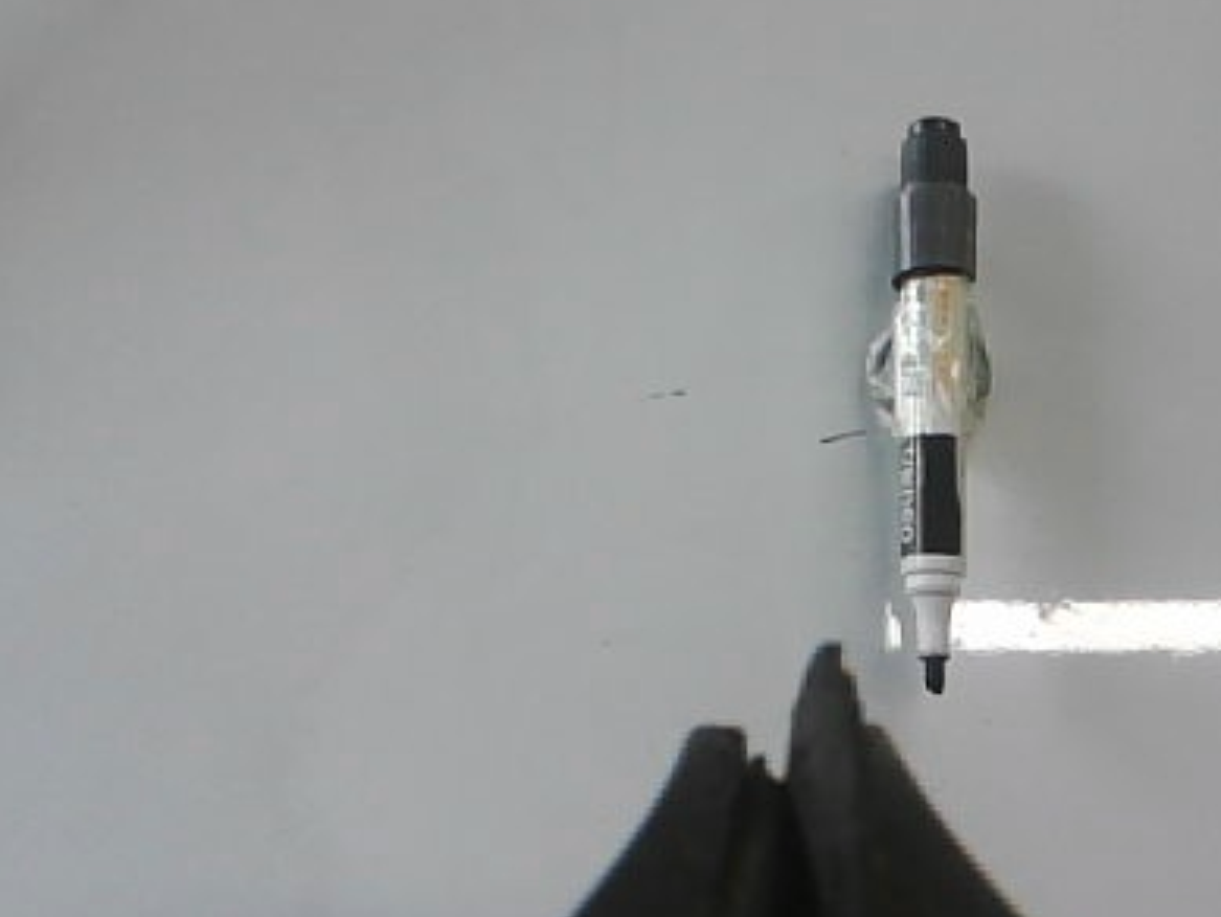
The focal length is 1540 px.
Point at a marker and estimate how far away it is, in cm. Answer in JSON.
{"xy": [930, 397], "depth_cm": 34.9}
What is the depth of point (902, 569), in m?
0.350
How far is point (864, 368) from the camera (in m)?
0.379
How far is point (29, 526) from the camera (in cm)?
37.2
